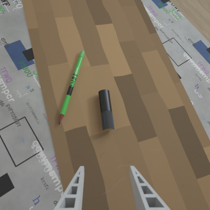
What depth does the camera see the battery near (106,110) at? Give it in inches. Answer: 10.2 inches.
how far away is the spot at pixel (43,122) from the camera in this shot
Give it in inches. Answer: 9.9 inches.
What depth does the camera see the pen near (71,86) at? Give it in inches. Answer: 10.7 inches.
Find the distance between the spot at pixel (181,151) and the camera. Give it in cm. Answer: 27.9 centimetres.
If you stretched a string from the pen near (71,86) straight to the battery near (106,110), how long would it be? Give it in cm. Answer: 7.1 centimetres.
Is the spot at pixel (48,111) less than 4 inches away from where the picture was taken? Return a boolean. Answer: False
